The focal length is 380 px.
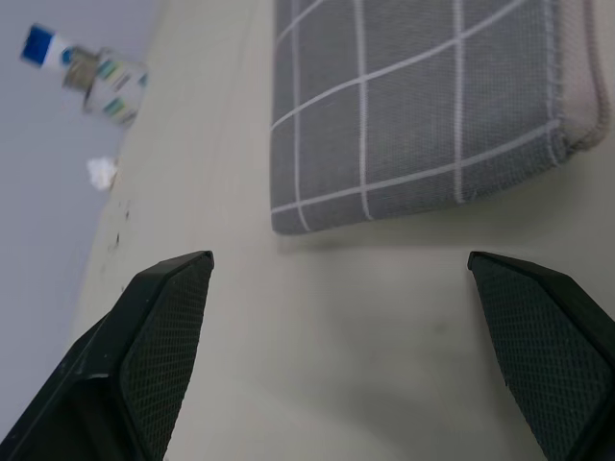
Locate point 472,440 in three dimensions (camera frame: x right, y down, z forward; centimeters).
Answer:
(3.9, 4.9, 8.8)

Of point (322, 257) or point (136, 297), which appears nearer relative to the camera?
point (136, 297)

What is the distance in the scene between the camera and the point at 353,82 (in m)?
0.13

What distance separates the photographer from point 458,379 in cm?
9.5

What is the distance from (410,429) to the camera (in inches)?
3.91

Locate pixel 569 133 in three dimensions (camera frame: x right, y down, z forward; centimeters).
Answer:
(5.0, -1.9, 7.2)

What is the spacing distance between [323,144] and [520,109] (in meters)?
0.07

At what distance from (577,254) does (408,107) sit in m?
0.06

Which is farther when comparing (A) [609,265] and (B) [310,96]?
(B) [310,96]

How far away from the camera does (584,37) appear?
7.2cm

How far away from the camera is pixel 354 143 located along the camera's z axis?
12.1cm

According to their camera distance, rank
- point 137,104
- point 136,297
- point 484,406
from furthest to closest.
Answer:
1. point 137,104
2. point 484,406
3. point 136,297

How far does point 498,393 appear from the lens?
8.9cm

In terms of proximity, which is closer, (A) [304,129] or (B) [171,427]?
(B) [171,427]

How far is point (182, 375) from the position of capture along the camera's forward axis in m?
0.08

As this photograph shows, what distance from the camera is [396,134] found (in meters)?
0.11

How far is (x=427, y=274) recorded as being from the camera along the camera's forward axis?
112 millimetres

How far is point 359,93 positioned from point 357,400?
0.312ft

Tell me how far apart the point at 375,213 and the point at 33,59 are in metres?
0.52

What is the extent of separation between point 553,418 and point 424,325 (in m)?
0.04

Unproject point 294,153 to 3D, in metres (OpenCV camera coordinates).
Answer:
(-0.005, -0.031, 0.150)

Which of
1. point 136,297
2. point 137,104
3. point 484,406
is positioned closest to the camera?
point 136,297

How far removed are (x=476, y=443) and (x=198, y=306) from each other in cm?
7.2
